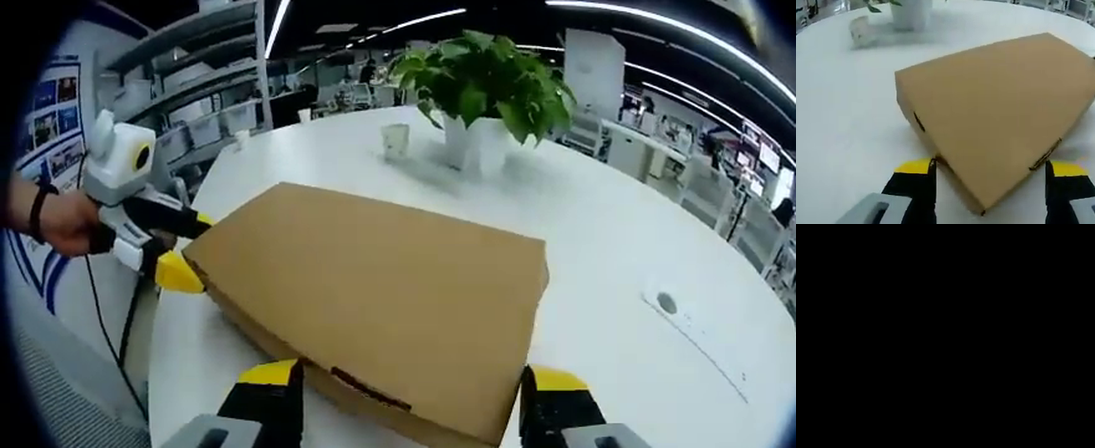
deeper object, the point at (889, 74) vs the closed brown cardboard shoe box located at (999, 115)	the point at (889, 74)
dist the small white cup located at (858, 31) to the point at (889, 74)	0.22 metres
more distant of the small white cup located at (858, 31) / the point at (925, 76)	the small white cup located at (858, 31)
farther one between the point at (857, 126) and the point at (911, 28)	the point at (911, 28)
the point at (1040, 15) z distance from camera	0.67 metres
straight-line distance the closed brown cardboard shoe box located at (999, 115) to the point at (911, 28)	0.46 metres
